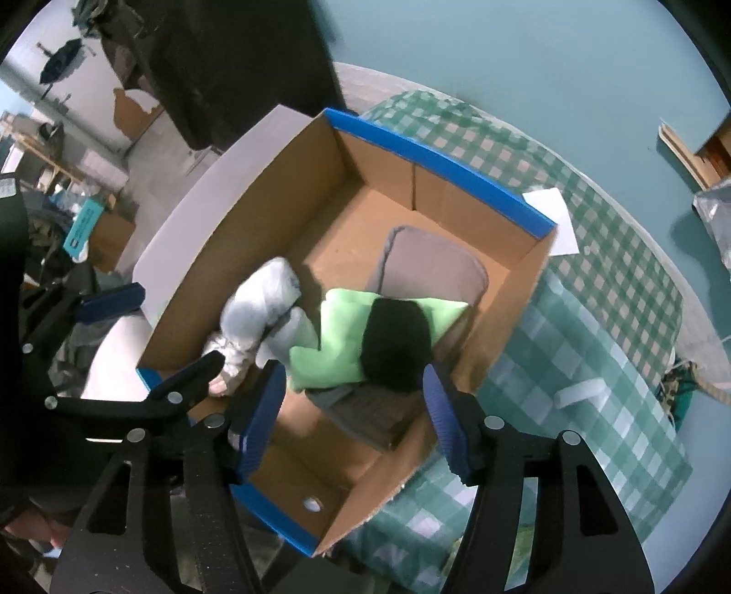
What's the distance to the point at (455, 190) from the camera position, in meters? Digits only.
0.212
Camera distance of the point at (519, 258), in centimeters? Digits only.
22.7
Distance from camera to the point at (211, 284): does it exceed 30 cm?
no
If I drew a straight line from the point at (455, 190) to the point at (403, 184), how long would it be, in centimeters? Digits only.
6.3
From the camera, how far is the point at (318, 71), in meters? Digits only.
0.763
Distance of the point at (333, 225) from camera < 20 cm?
no
